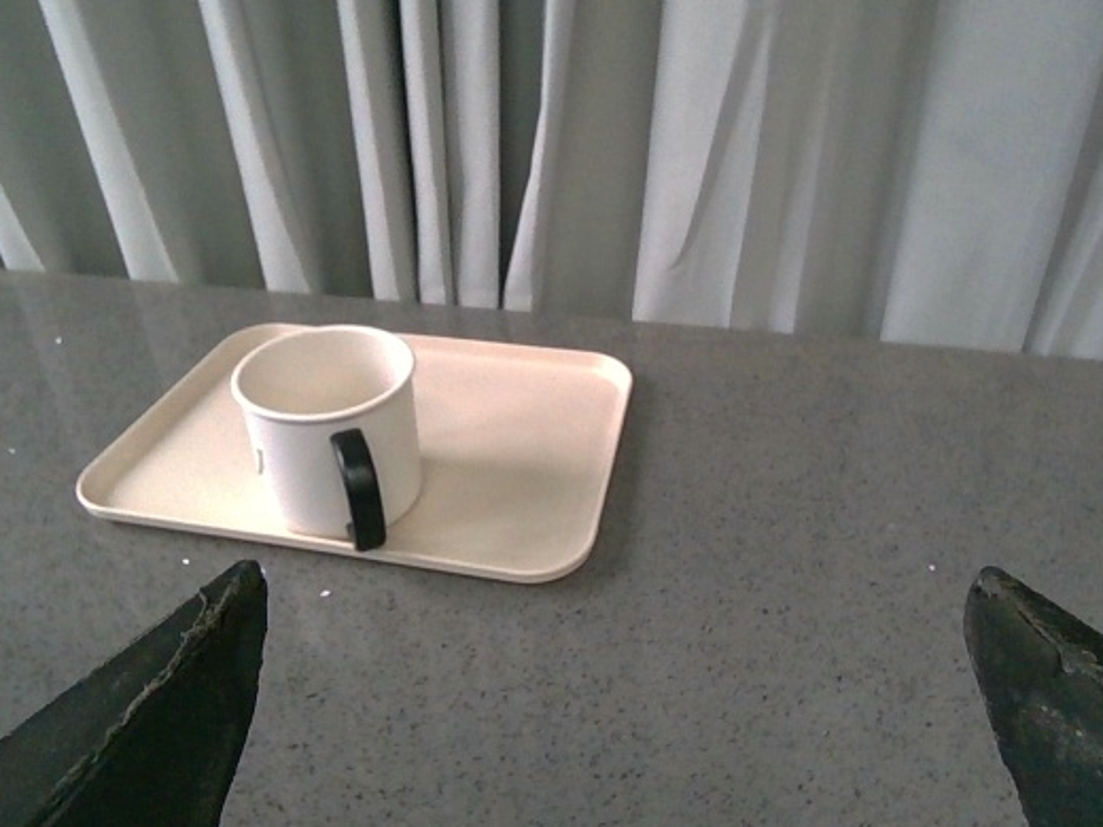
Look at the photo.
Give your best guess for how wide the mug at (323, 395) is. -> about 3.3 inches
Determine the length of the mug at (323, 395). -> about 4.7 inches
